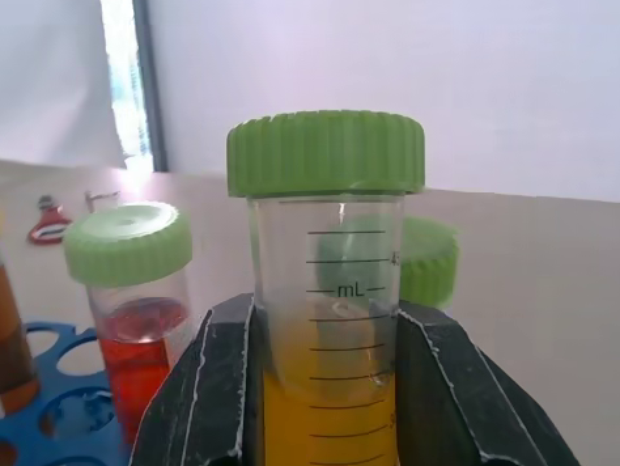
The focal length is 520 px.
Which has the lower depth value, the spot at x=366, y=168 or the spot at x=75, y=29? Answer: Of the two, the spot at x=366, y=168 and the spot at x=75, y=29, the one nearest the camera is the spot at x=366, y=168.
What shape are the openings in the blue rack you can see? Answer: Round holes
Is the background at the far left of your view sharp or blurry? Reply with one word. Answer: Blurry
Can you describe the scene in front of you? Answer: I'm holding a clear, graduated tube with a green screw cap and orange-yellow liquid inside between my dark gripper fingers. Behind it are another green-capped tube with red liquid, a blue rack with round holes, and one more green cap partly hidden from view. They are on a pale surface, with a plain whitish backdrop behind.
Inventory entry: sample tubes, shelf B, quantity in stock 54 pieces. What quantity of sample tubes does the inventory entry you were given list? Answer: 54 pieces
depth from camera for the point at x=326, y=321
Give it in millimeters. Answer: Seen from the camera, the point at x=326, y=321 lies at a depth of 82 mm.
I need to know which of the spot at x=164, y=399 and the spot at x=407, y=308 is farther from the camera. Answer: Of the spot at x=164, y=399 and the spot at x=407, y=308, the camera is farther from the spot at x=407, y=308.
